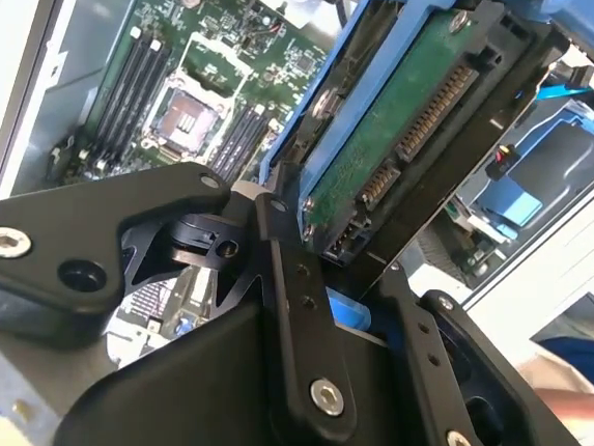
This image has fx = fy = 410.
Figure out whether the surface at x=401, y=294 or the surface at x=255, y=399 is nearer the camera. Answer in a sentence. Comparing the surface at x=255, y=399 with the surface at x=401, y=294, the nearer to the camera is the surface at x=255, y=399.
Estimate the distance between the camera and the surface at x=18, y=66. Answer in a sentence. The surface at x=18, y=66 appears at a camera distance of 0.29 metres.
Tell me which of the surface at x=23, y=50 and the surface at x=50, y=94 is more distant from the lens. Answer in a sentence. For the surface at x=23, y=50 versus the surface at x=50, y=94, the deeper object is the surface at x=50, y=94.
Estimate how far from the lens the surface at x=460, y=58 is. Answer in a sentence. The camera is separated from the surface at x=460, y=58 by 0.09 metres.
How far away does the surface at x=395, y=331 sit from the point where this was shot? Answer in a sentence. The distance from the camera to the surface at x=395, y=331 is 0.10 metres.
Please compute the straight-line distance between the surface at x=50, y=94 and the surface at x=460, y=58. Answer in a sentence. The actual distance between the surface at x=50, y=94 and the surface at x=460, y=58 is close to 0.34 metres.
